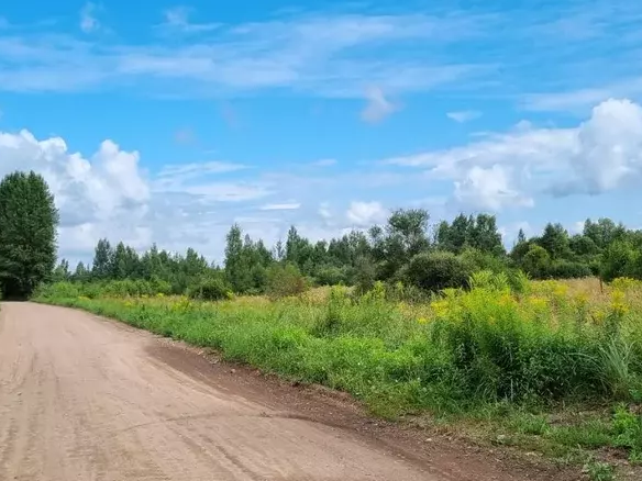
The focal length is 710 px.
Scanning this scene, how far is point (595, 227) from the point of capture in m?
78.5

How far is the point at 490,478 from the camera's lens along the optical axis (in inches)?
285

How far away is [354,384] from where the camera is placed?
1237 centimetres

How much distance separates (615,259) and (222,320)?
21.9m

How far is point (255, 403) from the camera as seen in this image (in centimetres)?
1148

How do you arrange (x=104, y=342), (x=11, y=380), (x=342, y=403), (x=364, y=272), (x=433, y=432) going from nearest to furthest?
(x=433, y=432) → (x=342, y=403) → (x=11, y=380) → (x=104, y=342) → (x=364, y=272)

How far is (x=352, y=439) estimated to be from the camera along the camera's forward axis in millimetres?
8949

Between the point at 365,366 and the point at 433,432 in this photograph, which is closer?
the point at 433,432

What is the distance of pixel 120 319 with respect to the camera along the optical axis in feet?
118

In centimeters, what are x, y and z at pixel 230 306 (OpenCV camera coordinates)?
(-378, 277, 2910)

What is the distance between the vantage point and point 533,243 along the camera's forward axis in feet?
219

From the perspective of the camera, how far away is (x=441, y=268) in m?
33.9

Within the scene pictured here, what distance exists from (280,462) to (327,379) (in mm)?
5912

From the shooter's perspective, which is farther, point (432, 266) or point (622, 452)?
point (432, 266)

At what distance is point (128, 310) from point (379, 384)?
27.7 metres

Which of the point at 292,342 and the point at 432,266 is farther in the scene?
the point at 432,266

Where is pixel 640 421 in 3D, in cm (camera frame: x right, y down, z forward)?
(372, 212, 845)

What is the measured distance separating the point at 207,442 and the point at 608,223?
78196mm

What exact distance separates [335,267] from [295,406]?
6419cm

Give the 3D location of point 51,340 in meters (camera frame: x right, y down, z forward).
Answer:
(-9.03, 3.37, 23.13)

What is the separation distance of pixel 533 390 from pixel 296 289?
25583 mm

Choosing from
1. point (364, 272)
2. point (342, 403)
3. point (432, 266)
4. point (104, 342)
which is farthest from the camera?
point (364, 272)

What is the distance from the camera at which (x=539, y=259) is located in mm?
51060
